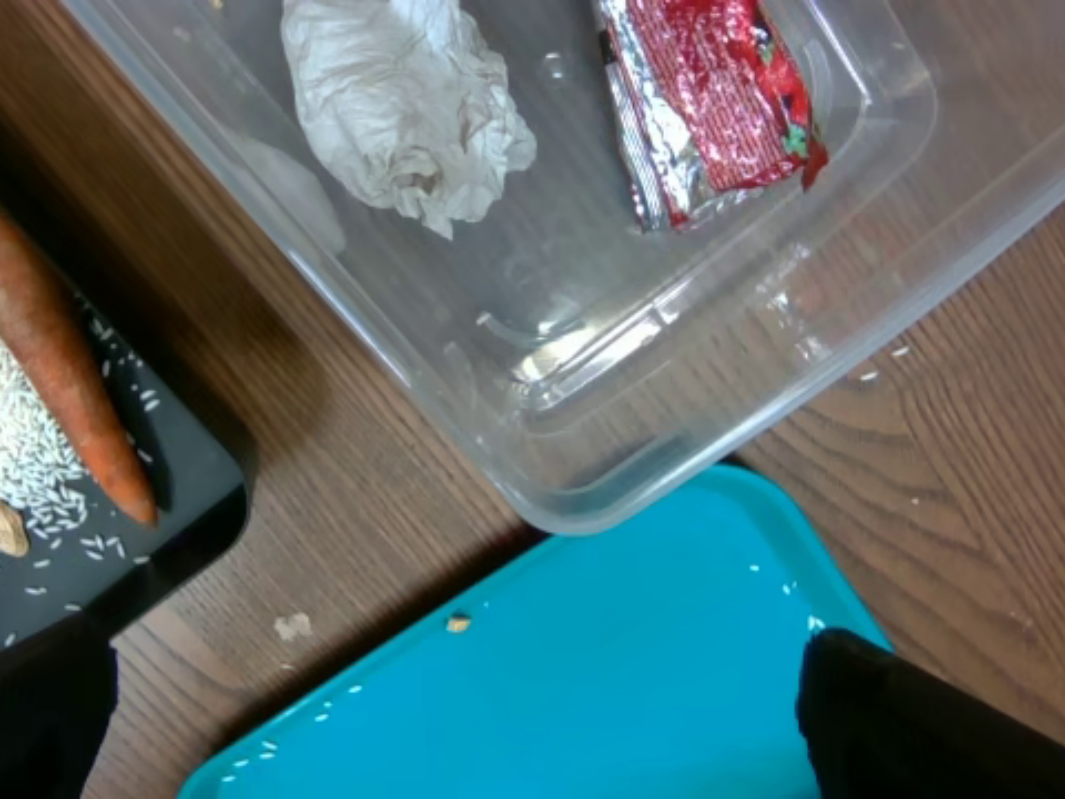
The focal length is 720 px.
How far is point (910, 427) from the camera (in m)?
0.286
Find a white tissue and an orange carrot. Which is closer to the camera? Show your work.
White tissue: pixel (409, 120), depth ≈ 20.9 cm
Orange carrot: pixel (16, 287), depth ≈ 23.4 cm
Compare the depths: 20.9 < 23.4
Closer: white tissue
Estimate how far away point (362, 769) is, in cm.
31.7
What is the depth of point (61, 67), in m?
0.244
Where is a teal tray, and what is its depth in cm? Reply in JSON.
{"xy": [613, 684], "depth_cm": 30.9}
